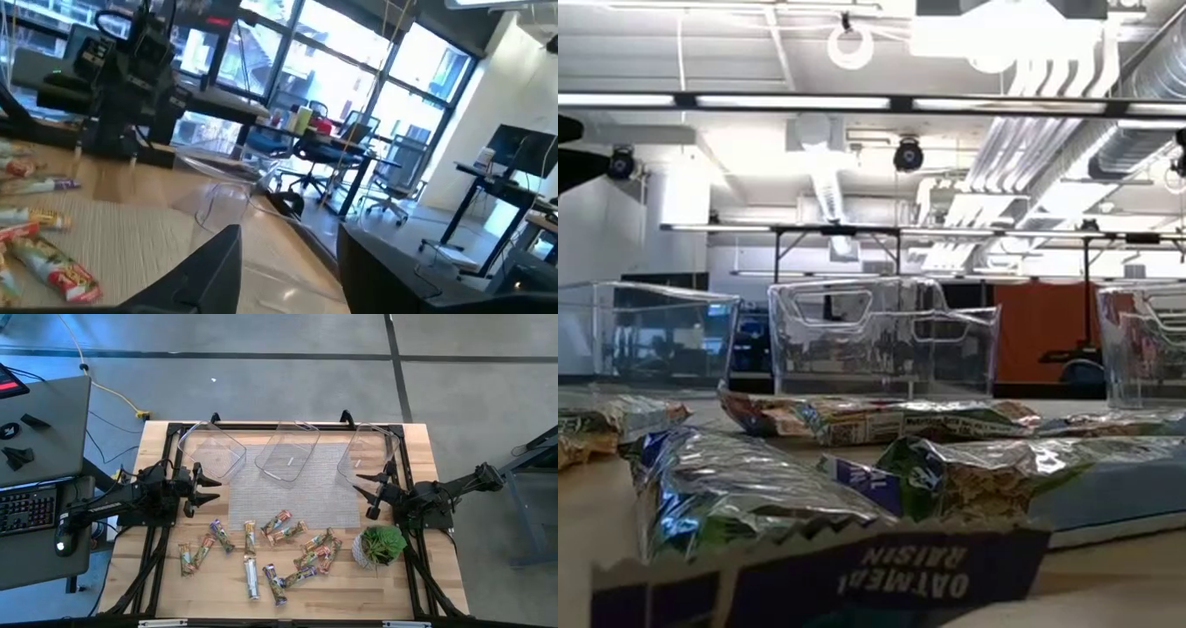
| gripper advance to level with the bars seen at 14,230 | 9 in |
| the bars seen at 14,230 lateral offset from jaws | 11 in left |
